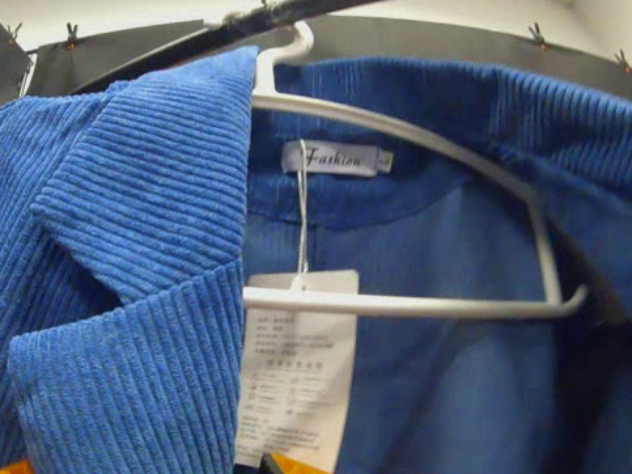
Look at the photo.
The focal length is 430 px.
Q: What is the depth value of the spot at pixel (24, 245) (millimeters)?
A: Maybe 110 millimeters.
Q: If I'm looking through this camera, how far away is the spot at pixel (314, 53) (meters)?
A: Approximately 0.892 meters.
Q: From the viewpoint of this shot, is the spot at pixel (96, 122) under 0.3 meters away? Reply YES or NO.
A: YES
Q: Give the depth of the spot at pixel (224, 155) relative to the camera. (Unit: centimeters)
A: Depth: 13.1 centimeters.
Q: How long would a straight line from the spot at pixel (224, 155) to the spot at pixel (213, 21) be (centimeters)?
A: Approximately 12.8 centimeters.
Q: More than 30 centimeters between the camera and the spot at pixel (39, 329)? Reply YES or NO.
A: NO
